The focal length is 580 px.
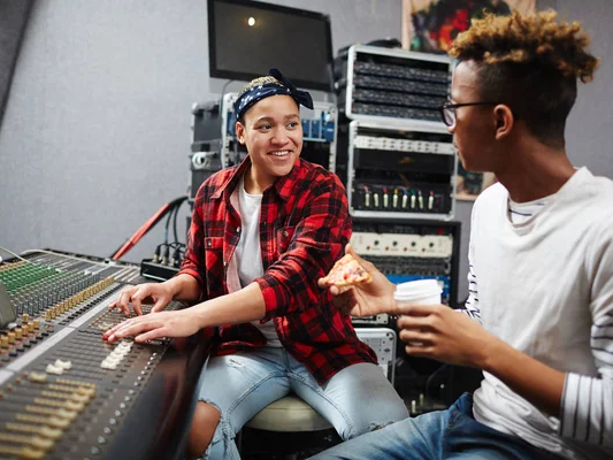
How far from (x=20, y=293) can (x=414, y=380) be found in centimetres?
258

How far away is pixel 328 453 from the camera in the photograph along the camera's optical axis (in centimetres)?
136

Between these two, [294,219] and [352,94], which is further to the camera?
[352,94]

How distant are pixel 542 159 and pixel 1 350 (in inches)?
43.5

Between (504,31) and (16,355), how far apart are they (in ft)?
3.70

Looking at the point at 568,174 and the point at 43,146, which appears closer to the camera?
the point at 568,174

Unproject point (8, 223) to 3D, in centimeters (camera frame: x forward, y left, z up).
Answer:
(369, 188, 4)

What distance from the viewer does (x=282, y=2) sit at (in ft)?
13.1

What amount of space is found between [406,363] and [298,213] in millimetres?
2114

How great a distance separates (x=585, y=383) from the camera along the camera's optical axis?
1.00 meters

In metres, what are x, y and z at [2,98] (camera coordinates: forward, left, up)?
(3.53, 1.83, 0.80)

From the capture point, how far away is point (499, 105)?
3.93 ft

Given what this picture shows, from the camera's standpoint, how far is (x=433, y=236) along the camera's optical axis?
3.23 meters

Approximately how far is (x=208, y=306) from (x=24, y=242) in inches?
107

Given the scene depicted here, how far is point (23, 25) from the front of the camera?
3.56 metres

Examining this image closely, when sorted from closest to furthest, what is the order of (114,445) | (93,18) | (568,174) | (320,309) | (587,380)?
(114,445) < (587,380) < (568,174) < (320,309) < (93,18)

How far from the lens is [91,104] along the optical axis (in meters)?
3.76

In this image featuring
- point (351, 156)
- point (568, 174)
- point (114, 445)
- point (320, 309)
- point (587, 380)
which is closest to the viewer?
point (114, 445)

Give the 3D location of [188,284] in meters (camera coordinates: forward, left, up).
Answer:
(1.91, 0.39, -0.18)

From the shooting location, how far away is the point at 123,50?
12.4ft

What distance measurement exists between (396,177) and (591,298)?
2.25 m

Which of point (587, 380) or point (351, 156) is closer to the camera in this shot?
point (587, 380)

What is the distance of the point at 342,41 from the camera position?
4.18 meters
